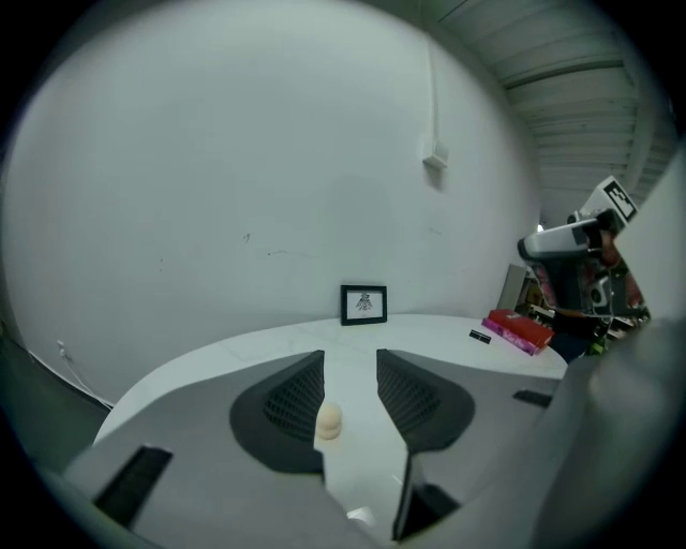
[request] is the spot at (248, 197) nearer to camera compared to the spot at (321, 189)
[reply] yes
[request] Which is nearer to the camera, would you say: the wall at pixel (269, 162) or the spot at (456, 207)?
[reply] the wall at pixel (269, 162)
[request] How far is the spot at (308, 327) from where the picture was taken? A rough figure will do.
[reply] 41 cm
[request] What's the distance from my viewpoint to the spot at (234, 234)? A rough figure will do.
[reply] 33 cm
[request] does the spot at (428, 220) sit closer to the lens than the spot at (250, 306) does
[reply] no
